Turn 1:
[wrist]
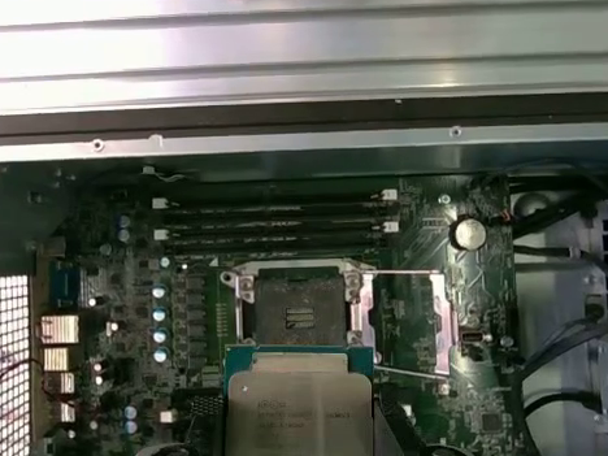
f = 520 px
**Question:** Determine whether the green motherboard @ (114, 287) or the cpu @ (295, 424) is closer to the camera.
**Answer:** the cpu

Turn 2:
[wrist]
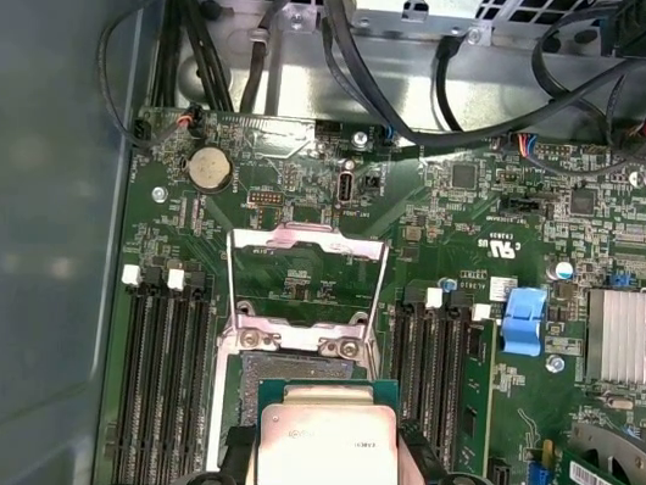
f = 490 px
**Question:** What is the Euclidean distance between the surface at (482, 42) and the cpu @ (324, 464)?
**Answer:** 22.4 cm

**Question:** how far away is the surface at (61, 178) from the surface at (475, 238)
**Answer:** 18.2 cm

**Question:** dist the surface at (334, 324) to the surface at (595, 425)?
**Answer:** 11.0 cm

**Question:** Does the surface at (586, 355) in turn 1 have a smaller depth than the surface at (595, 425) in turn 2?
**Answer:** no

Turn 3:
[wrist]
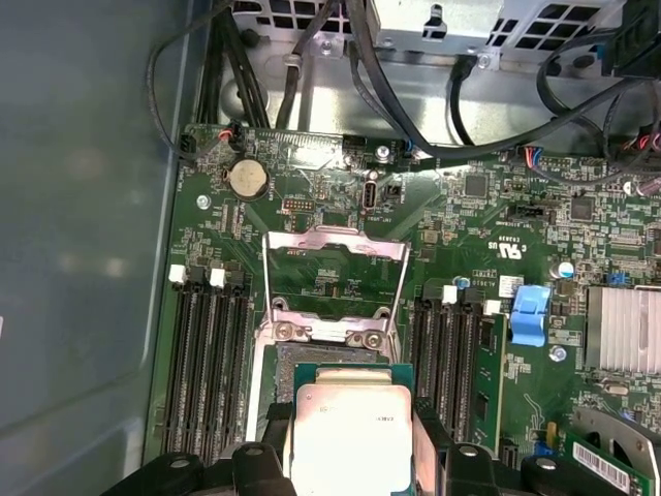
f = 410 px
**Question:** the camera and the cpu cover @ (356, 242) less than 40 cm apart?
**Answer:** yes

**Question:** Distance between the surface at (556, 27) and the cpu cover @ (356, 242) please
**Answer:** 15.4 cm

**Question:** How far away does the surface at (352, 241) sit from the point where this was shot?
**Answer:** 21.7 cm

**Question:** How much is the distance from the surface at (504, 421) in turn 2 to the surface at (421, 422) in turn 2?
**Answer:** 4.0 cm

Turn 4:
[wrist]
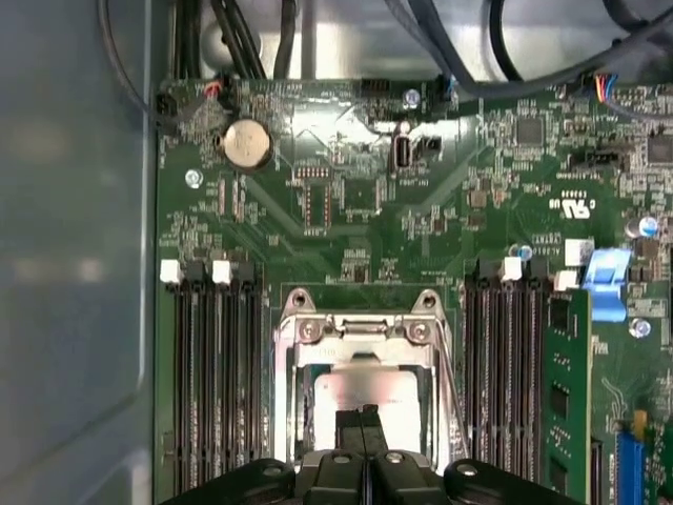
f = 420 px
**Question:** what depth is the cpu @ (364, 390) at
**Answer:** 17.1 cm

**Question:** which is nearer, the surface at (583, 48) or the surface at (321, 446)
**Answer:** the surface at (321, 446)

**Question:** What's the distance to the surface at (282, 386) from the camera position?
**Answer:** 17.8 cm

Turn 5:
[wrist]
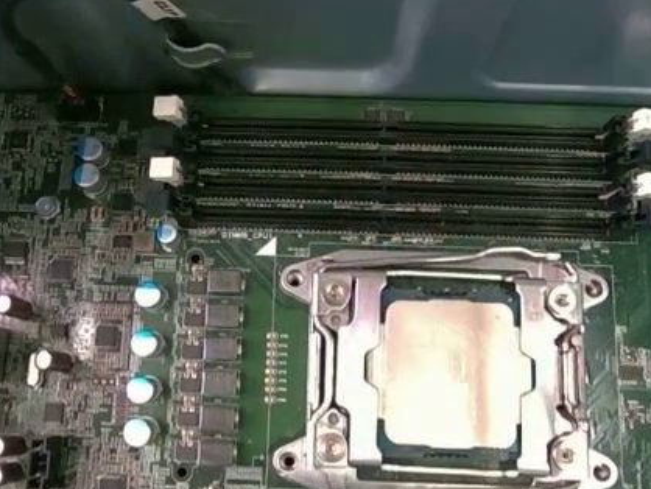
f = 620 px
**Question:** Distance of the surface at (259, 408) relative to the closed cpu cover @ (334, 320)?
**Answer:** 3.5 cm

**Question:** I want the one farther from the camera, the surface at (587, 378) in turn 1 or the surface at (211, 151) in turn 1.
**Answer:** the surface at (587, 378) in turn 1

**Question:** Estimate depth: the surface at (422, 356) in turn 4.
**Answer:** 17.3 cm

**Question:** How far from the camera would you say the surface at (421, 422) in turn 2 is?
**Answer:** 22.2 cm

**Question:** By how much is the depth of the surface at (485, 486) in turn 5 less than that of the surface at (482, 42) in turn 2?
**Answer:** 8.0 cm

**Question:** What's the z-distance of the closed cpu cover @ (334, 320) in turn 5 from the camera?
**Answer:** 18.9 cm

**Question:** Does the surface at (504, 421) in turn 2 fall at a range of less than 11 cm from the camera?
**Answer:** no

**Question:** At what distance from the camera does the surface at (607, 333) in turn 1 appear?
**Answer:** 27.9 cm

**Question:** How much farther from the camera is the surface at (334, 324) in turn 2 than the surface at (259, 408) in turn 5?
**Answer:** 2.9 cm

